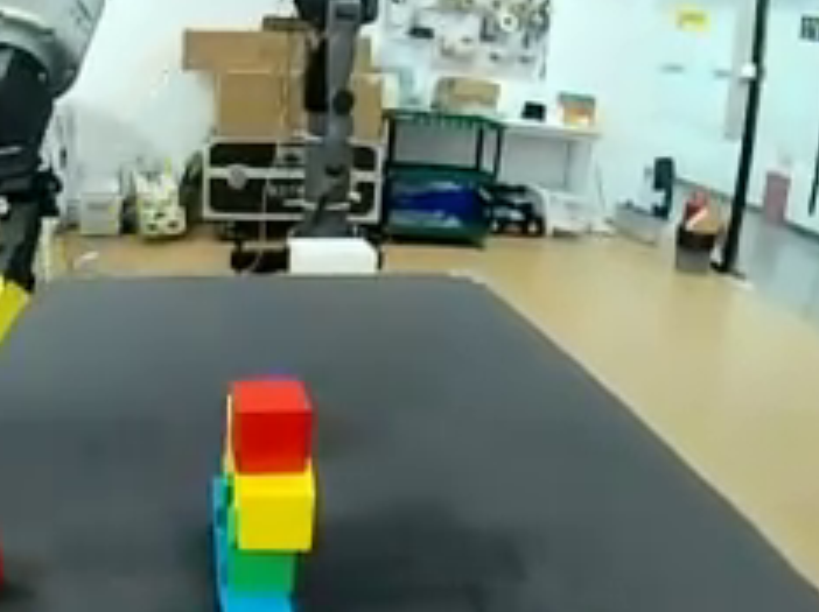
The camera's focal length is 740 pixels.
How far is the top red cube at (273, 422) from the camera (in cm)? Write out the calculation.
Actual size: about 3.6 cm
Endpoints: (273, 382), (273, 470)
Size in the image = 470 - 382 = 88 px
Distance from the camera = focal length * actual size / size in the image = 740 * 3.6 / 88 = 30.3 cm
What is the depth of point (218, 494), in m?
0.381
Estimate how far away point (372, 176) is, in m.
3.988
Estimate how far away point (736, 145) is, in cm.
403.1
